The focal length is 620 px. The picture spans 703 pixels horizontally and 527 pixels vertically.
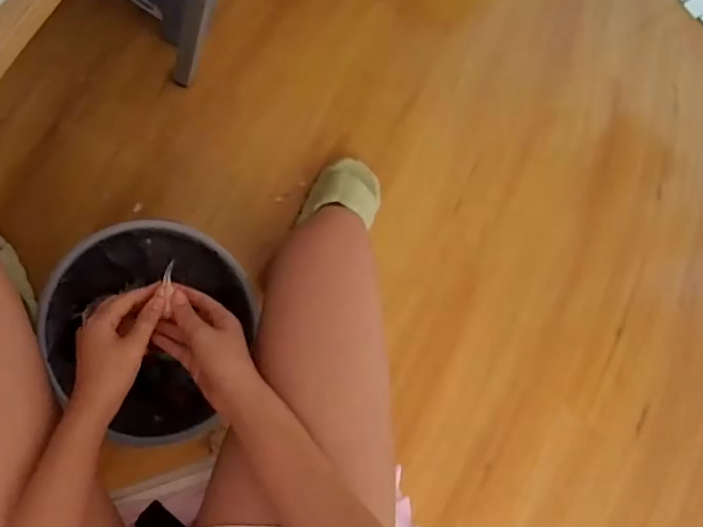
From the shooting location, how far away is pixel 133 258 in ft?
2.35

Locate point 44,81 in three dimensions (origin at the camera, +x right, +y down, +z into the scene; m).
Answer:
(-0.510, -0.342, 0.968)

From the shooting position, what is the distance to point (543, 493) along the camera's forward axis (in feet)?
3.77

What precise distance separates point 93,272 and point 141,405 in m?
0.18

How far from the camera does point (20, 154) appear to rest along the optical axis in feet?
3.07

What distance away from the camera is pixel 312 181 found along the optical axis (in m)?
1.10

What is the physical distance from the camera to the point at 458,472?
1093 mm

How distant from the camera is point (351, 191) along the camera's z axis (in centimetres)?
106.6

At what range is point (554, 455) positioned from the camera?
3.870ft

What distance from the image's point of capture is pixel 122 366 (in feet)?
1.58

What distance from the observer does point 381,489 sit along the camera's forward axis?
52.2cm

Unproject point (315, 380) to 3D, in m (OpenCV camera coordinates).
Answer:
(-0.030, 0.099, 0.521)

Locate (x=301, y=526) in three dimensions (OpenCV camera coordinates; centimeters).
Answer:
(-2.9, 18.4, 41.1)

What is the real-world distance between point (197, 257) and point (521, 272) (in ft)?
2.35
